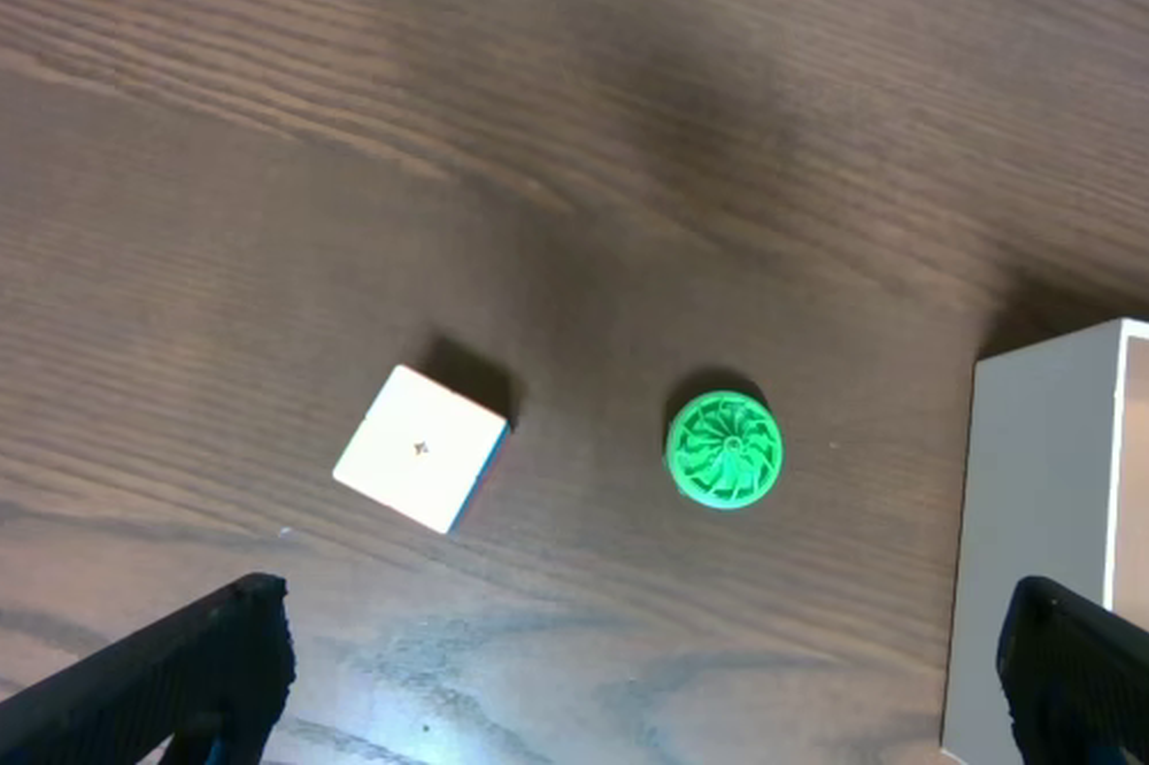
> How wide does the hand have to open to take the green round toy (inches)? Round it.
2
